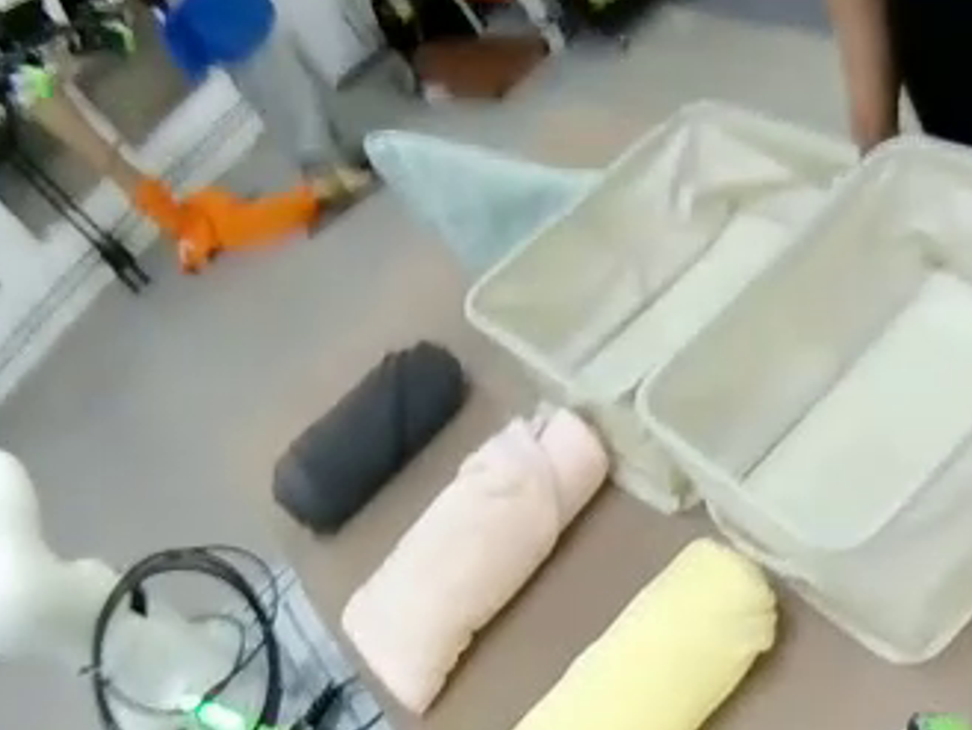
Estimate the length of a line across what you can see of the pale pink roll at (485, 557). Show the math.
Actual span ≈ 9.1 cm
Opposite edges: (426, 509), (520, 585)
Apparent span = sqrt((520 - 426)^2 + (585 - 509)^2) = 121 px
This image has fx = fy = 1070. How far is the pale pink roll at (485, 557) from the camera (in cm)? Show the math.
Depth = focal length * actual span / apparent span = 1070 * 9.1 / 121 = 80.5 cm
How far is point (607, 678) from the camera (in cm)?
64.5
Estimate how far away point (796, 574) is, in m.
0.64
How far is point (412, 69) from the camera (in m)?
3.73
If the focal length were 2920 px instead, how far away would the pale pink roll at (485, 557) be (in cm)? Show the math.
Depth = focal length * actual span / apparent span = 2920 * 9.1 / 121 = 219.6 cm
